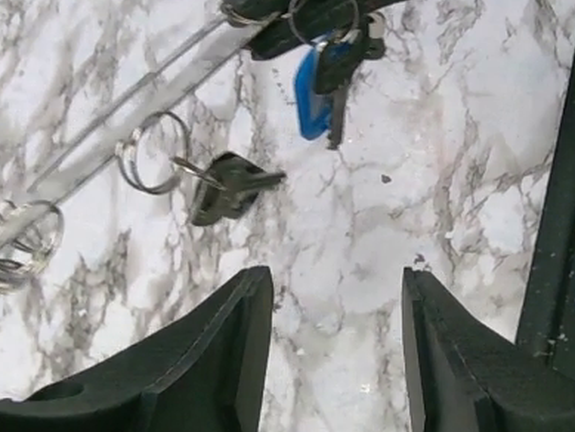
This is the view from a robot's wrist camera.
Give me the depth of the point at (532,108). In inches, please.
Roughly 19.4 inches from the viewpoint.
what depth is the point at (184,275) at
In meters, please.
Roughly 0.564 meters from the viewpoint.
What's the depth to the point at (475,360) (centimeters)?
Maybe 8.4 centimeters.
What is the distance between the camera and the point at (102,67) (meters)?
Estimated at 0.639 meters.
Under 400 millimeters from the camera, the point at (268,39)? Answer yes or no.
yes
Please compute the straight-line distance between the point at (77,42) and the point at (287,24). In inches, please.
It's about 22.1 inches.
